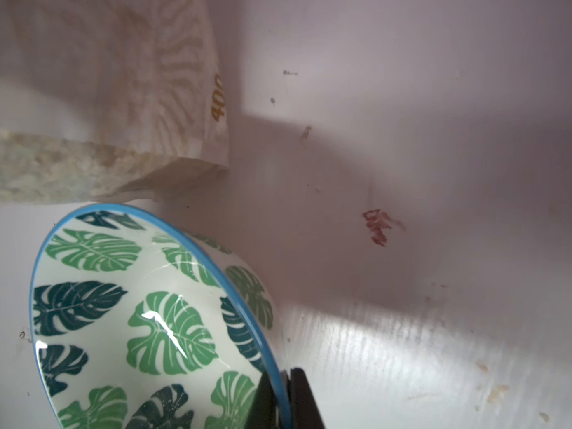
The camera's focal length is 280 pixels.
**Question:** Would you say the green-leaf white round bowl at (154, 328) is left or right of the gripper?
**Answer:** left

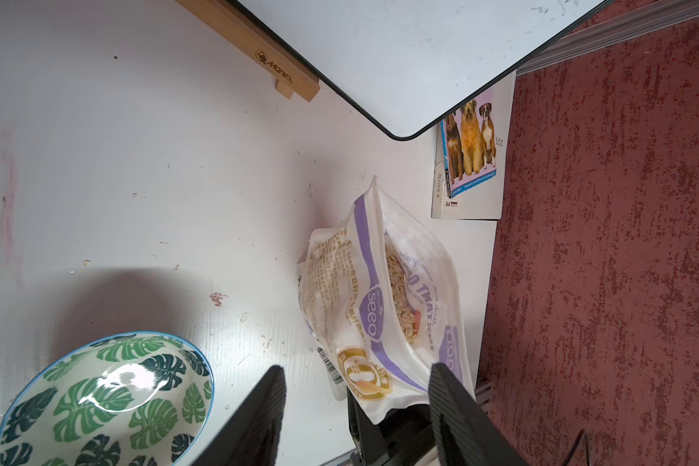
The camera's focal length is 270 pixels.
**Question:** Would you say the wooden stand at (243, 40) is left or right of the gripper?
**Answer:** left

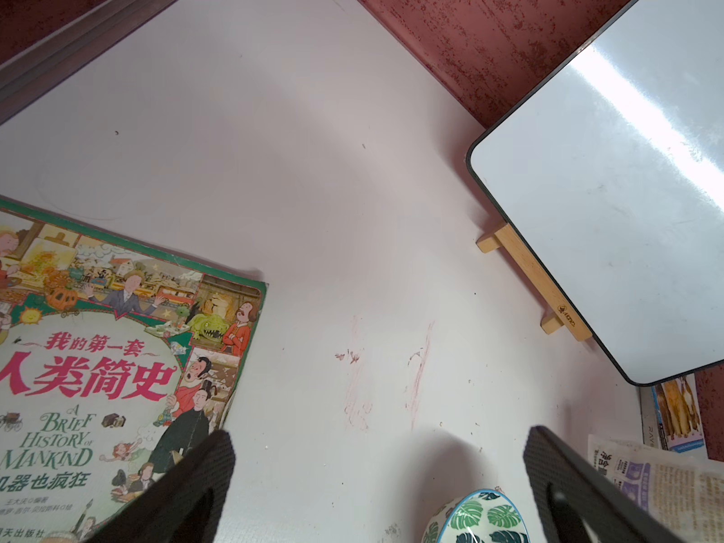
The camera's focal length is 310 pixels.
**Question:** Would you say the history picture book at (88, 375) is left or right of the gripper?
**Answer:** left

